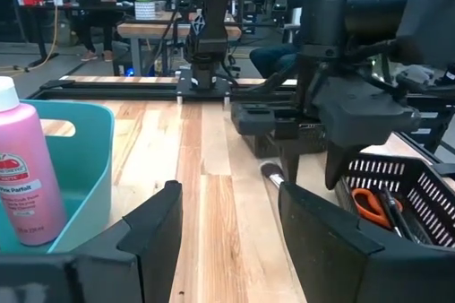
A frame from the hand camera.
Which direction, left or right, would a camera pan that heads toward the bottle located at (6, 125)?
Left.
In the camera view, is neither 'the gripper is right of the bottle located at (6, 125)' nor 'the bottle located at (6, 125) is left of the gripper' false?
Yes.
